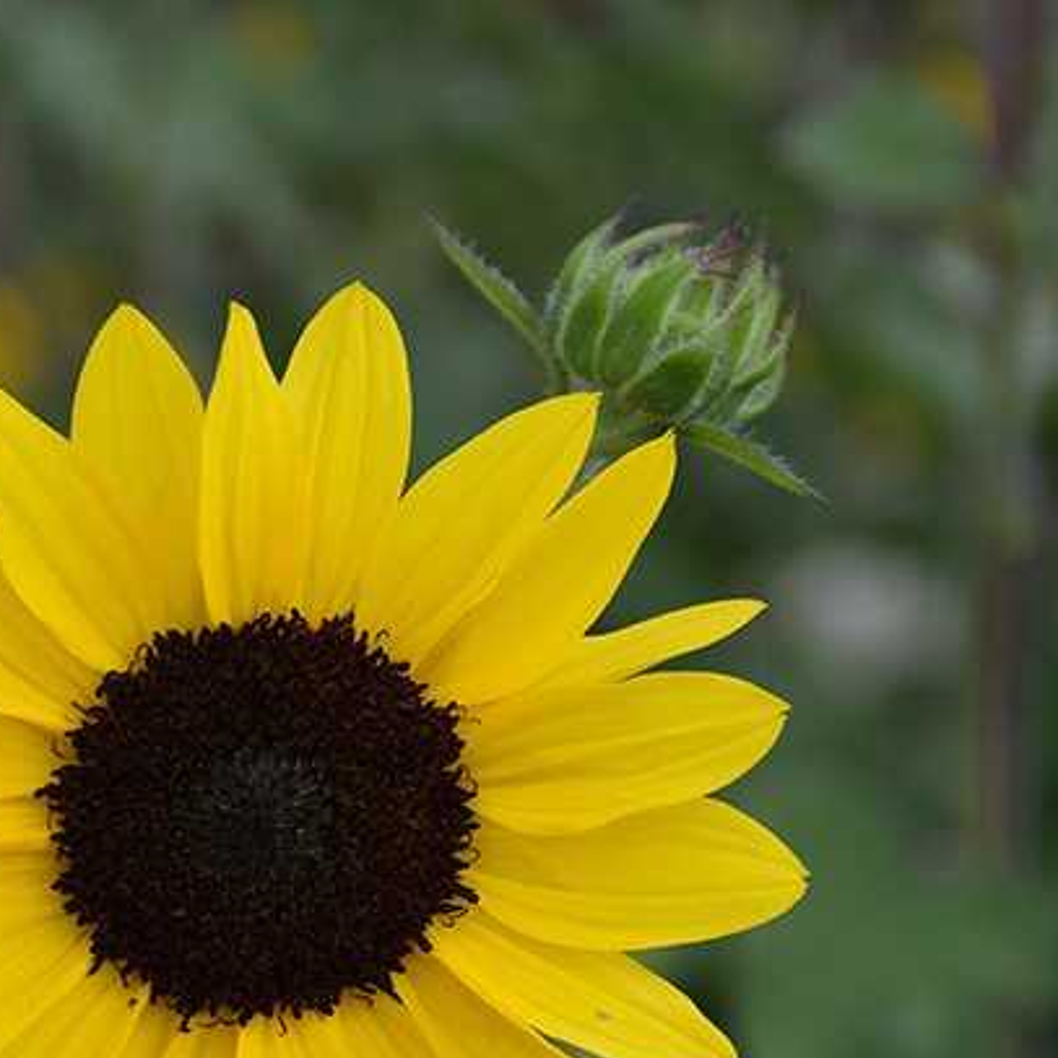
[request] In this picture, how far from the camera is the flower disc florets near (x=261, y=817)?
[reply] 9.2 inches.
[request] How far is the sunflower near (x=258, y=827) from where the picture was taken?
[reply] 9.2 inches.
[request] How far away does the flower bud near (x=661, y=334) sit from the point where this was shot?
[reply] 8.6 inches.
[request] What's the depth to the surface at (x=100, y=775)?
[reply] 9.2 inches.
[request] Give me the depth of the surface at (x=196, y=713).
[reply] 9.1 inches.
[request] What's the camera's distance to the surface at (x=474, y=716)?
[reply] 9.1 inches.
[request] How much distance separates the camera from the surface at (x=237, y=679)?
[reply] 9.1 inches.
